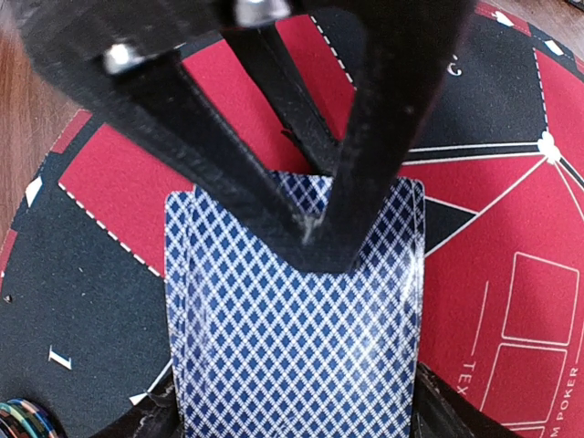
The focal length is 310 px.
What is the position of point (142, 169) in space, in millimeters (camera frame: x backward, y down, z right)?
(-109, -18, -59)

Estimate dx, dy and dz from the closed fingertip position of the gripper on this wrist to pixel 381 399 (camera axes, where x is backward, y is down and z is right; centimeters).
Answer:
(2.1, -0.6, 2.1)

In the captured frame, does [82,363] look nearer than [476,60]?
Yes

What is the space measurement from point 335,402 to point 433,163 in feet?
0.30

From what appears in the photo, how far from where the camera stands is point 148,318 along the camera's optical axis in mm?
97

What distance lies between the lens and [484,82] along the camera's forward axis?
120mm

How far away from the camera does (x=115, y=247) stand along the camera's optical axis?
102mm

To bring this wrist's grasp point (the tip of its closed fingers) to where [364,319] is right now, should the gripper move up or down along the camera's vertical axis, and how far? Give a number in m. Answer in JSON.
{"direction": "up", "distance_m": 0.028}

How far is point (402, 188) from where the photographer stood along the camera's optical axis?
0.08 metres

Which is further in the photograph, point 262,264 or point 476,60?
point 476,60

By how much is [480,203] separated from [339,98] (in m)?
0.07

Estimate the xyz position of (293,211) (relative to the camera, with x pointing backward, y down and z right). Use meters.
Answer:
(-0.069, -0.001, -0.001)

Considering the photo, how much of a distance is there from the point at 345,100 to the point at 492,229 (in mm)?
78

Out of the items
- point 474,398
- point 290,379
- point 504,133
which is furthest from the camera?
point 504,133

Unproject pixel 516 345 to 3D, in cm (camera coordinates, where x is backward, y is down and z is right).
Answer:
(-9.6, 5.2, 8.8)

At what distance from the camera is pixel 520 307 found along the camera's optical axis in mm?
99

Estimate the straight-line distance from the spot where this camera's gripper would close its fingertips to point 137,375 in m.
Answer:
0.06

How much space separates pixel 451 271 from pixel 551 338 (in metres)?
0.06

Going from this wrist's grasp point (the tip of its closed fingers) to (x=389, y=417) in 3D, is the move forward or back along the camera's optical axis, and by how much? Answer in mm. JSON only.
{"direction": "back", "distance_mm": 22}

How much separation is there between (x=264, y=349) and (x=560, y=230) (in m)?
0.14

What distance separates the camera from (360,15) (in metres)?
0.03

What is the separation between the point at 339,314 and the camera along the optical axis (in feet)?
0.25

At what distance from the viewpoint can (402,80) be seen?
0.114ft

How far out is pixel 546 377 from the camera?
0.09 metres

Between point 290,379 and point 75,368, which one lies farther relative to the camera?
point 75,368

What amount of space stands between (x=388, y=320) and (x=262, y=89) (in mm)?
76

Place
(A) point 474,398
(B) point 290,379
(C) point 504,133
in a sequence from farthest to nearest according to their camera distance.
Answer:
(C) point 504,133, (A) point 474,398, (B) point 290,379
